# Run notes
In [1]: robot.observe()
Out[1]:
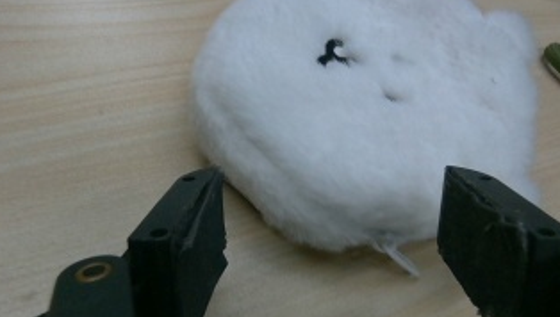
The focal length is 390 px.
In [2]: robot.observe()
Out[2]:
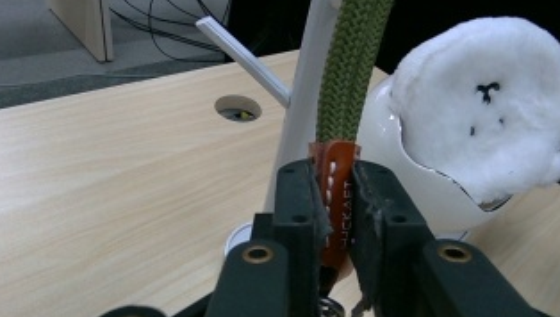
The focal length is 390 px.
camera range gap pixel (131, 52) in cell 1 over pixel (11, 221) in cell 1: 44 mm
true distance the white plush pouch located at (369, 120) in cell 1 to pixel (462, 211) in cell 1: 49 mm
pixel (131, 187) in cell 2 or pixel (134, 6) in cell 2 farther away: pixel (134, 6) in cell 2
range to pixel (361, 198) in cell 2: 89 mm
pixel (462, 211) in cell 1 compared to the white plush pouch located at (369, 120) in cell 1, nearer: pixel (462, 211) in cell 1
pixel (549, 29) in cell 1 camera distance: 249 mm
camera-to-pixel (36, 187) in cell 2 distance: 279 mm
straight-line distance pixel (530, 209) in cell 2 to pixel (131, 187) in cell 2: 375 mm
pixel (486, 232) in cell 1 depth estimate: 76 mm
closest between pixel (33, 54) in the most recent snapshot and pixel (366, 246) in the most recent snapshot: pixel (366, 246) in the most recent snapshot
